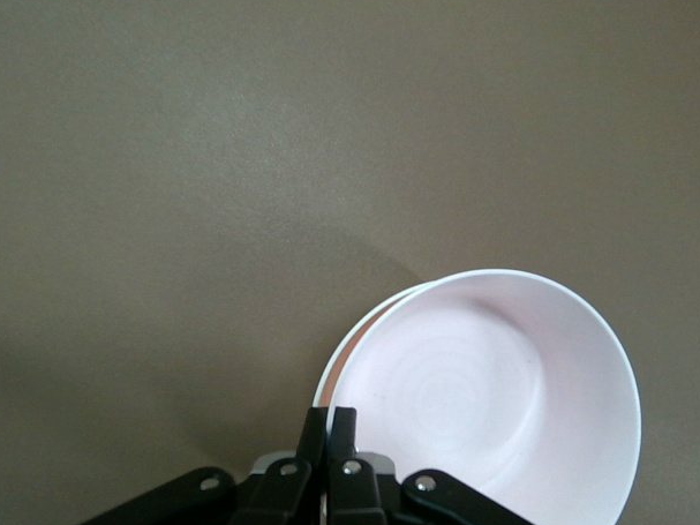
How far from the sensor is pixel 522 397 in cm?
19.1

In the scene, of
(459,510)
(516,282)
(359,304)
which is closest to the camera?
(459,510)

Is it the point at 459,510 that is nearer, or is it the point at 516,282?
the point at 459,510

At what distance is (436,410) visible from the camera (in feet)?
0.621

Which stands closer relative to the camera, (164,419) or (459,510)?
(459,510)

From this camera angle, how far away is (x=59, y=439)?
0.177 m

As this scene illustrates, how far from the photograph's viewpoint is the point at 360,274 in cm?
19.9

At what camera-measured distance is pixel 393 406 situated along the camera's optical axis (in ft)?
0.610

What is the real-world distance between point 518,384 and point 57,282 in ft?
0.637

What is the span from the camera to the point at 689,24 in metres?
0.237

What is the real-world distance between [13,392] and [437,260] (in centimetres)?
18.2

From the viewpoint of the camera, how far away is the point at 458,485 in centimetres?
10.9

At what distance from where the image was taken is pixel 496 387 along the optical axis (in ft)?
0.625

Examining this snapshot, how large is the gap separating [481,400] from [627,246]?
0.381ft

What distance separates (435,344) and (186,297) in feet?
0.345

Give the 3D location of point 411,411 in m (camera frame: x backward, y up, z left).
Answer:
(-0.188, -0.063, -0.026)

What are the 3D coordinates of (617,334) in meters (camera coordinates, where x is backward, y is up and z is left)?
(-0.225, -0.037, -0.138)

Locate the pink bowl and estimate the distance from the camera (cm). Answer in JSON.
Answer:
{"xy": [482, 399], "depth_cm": 19.1}
